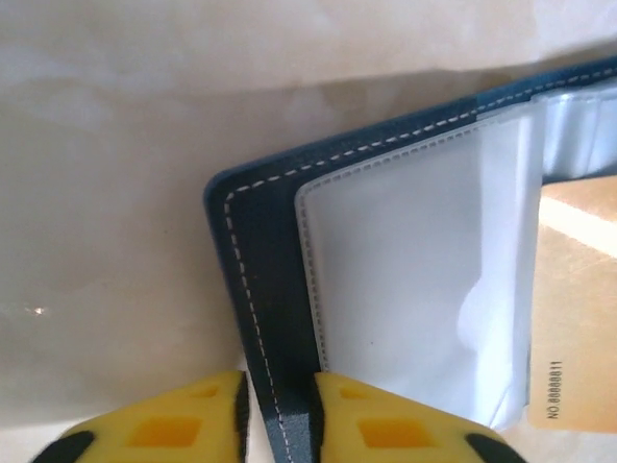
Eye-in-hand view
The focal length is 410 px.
Prompt: To come at the orange credit card seen at (573, 323) from its side facing away from the gripper, should you approach it from its right or left, in the camera's view?
Response: right

Prompt: If the orange credit card seen at (573, 323) were nudged slightly rightward in the image, would it get farther sideways from the wallet?
Response: yes

Prompt: If a waterline drawn on the image rose steadily from its bottom edge, which of the orange credit card seen at (573, 323) or the wallet would it reach first?
Response: the orange credit card

